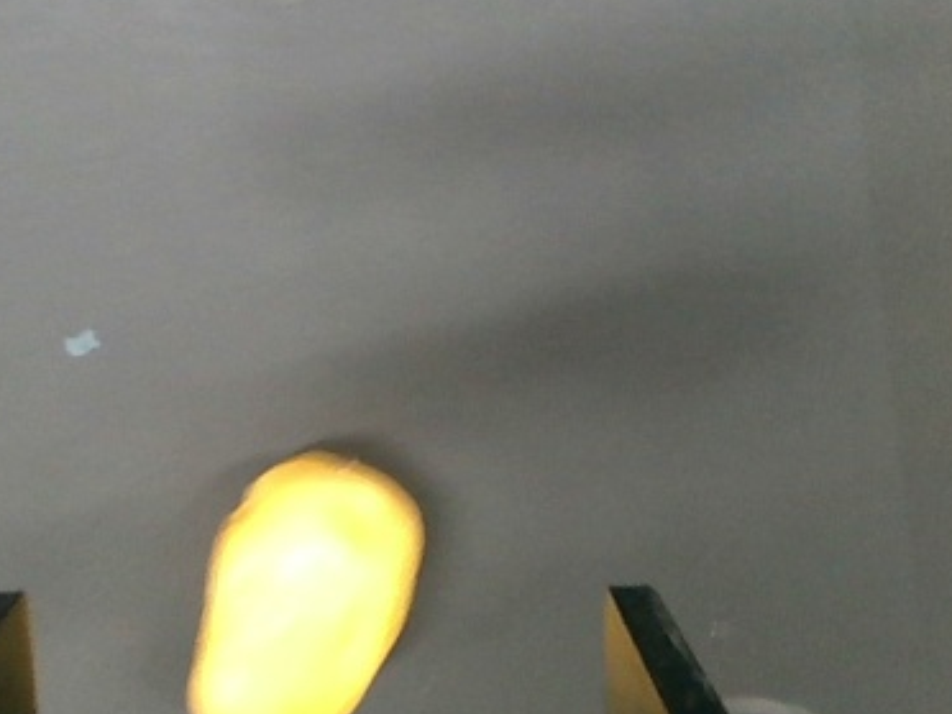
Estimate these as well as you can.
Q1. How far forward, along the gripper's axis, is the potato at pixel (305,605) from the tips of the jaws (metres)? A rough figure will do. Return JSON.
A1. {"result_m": 0.12}

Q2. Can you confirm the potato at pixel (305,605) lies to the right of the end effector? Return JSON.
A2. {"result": false}

